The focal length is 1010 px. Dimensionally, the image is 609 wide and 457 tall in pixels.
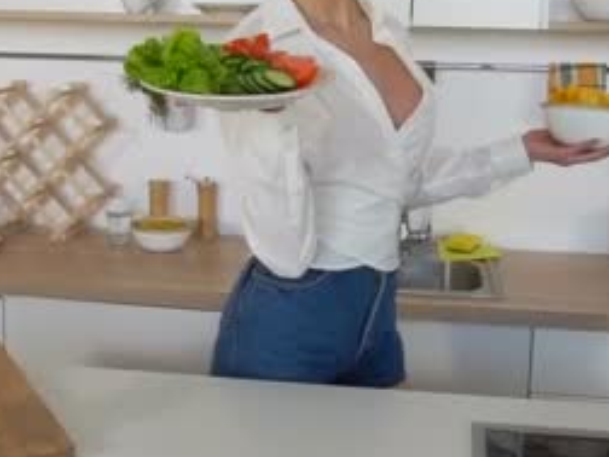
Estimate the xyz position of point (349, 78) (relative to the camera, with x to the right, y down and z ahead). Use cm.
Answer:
(6, -20, 132)

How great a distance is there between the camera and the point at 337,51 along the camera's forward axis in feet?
4.32

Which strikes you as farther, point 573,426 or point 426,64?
point 426,64

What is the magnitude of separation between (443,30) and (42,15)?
0.90 meters

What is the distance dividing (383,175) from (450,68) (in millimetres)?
1008

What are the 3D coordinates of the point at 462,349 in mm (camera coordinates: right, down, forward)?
(292, 222, 1879)

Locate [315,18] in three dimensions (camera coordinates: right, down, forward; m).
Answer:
(0.01, -0.29, 1.37)

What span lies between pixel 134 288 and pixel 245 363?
0.63 meters

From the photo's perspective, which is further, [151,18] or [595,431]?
[151,18]

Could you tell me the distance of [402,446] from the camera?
3.42 ft

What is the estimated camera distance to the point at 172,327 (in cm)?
195

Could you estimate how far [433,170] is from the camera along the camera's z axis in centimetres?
154

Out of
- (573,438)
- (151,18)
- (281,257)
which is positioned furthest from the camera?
(151,18)

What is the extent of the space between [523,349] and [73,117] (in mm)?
1216

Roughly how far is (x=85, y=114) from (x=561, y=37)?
1136 mm

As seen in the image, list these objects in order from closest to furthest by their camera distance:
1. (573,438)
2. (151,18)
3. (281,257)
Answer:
(573,438) < (281,257) < (151,18)

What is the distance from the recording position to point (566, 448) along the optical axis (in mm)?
1070

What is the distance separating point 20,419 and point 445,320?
0.98 meters

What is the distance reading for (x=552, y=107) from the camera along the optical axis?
147cm

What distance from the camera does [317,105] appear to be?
1250mm

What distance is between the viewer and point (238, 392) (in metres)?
1.17

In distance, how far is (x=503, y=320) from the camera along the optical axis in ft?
6.07

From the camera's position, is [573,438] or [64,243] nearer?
[573,438]
